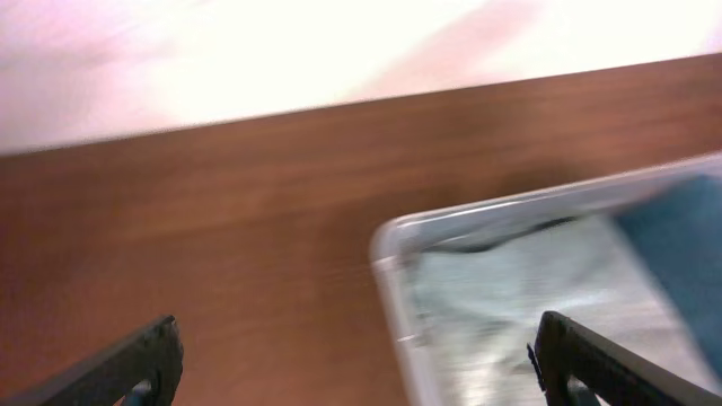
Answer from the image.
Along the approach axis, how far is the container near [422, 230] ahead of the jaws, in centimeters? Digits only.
18.8
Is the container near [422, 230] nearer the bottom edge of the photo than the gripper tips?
no
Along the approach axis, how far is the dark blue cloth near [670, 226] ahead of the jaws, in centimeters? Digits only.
20.6
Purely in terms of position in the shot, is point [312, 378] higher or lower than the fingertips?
lower
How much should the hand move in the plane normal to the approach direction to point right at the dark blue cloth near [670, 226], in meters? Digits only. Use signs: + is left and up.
-0.270, -0.084
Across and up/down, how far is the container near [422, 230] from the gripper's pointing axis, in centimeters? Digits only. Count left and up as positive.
-4.9, -7.8
